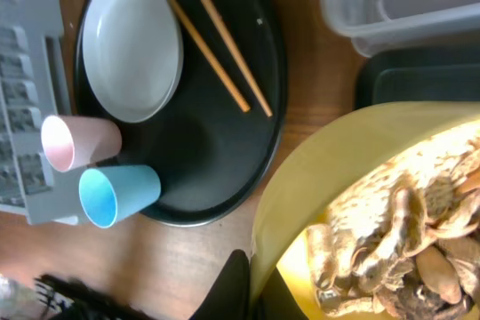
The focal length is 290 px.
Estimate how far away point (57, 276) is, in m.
0.647
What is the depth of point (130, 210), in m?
0.362
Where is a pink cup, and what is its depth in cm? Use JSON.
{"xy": [81, 139], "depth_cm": 37.8}
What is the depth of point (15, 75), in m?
0.425
